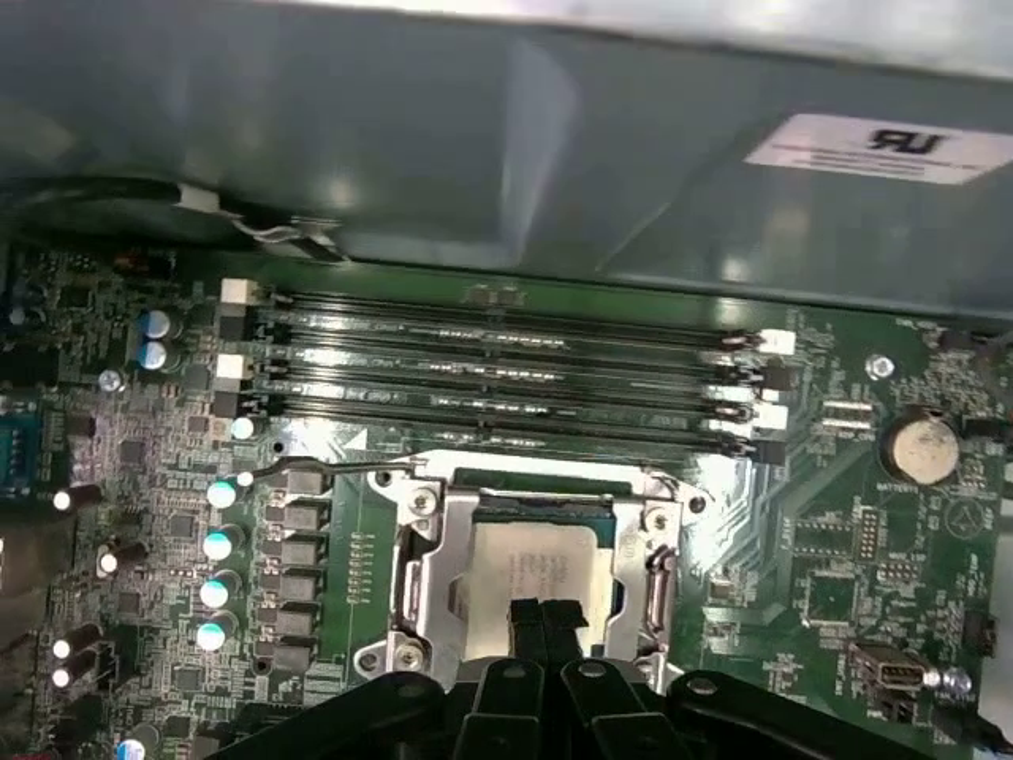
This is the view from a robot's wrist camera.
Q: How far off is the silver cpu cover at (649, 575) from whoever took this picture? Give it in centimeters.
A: 18.5cm
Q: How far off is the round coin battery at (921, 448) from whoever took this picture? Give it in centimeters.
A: 18.5cm
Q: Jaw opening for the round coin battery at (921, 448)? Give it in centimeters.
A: 2.2cm
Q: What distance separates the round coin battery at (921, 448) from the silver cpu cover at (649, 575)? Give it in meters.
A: 0.090m
